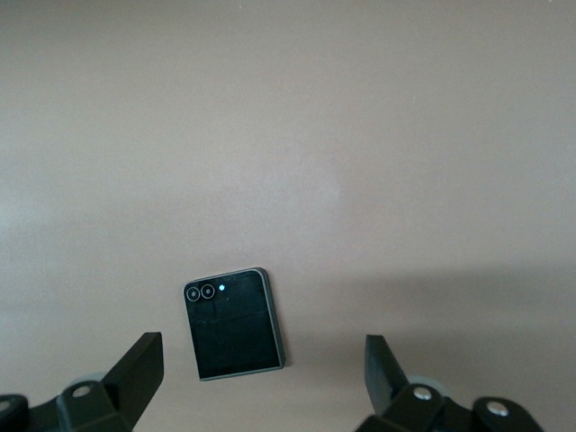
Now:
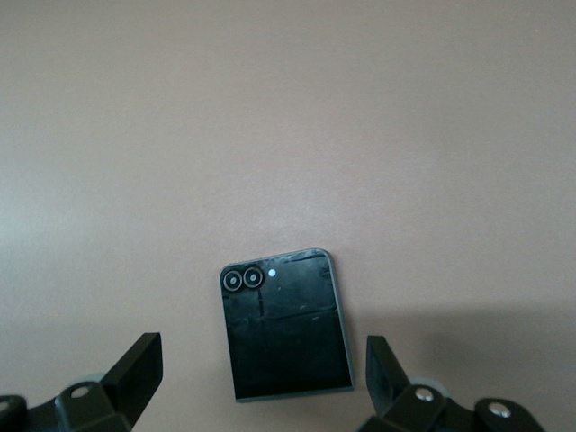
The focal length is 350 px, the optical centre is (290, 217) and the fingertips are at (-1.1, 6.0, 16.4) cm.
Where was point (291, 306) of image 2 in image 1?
[236, 312]
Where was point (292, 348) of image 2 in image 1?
[238, 341]
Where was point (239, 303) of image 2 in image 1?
[199, 310]
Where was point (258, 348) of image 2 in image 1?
[214, 342]
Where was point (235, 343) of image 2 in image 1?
[197, 339]
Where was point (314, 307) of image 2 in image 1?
[252, 311]
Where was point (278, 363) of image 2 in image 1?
[228, 352]
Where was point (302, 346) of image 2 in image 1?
[245, 339]
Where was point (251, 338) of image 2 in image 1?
[208, 335]
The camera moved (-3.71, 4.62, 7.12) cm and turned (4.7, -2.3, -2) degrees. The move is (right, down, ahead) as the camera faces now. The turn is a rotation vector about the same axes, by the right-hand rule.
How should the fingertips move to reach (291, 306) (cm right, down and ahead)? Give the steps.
Same point in image 1: (236, 312)
Lens distortion: small
Without the rotation = (236, 312) rotated by (-4.7, 2.3, 2) degrees = (245, 341)
Parallax in x = 245 - 291 = -46 px
Pixels from centre = 245 - 290 = -45 px
Depth = (focal length × move right - pixels from centre × move ahead) / parallax = (350 × (-3.71) - (-45) × 7.12) / (-46) = (-1298.5 - (-320.4)) / (-46) = -978.1 / (-46) = 21.3 cm
Right of the camera = (x - centre x) × depth / focal length = (291 - 290) × 21.3 / 350 = 0.1 cm
Down from the camera = (y - centre y) × depth / focal length = (306 - 217) × 21.3 / 350 = 5.4 cm
Offset = (right, down, depth) - fingertips = (0.1, 5.4, 21.3) - (-1.1, 6.0, 16.4) = (1.2, -0.6, 4.9) cm
Between the fingers? no
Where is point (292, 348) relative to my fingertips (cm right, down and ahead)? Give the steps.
Same point in image 1: (238, 341)
Lens distortion: small
Without the rotation = (238, 341) rotated by (-4.7, 2.3, 2) degrees = (246, 372)
Parallax in x = 246 - 292 = -46 px
Pixels from centre = 246 - 290 = -44 px
Depth = (focal length × move right - pixels from centre × move ahead) / parallax = (350 × (-3.71) - (-44) × 7.12) / (-46) = (-1298.5 - (-313.28)) / (-46) = -985.22 / (-46) = 21.4 cm
Right of the camera = (x - centre x) × depth / focal length = (292 - 290) × 21.4 / 350 = 0.1 cm
Down from the camera = (y - centre y) × depth / focal length = (348 - 217) × 21.4 / 350 = 8.0 cm
Offset = (right, down, depth) - fingertips = (0.1, 8.0, 21.4) - (-1.1, 6.0, 16.4) = (1.2, 2.0, 5.0) cm
Between the fingers? no
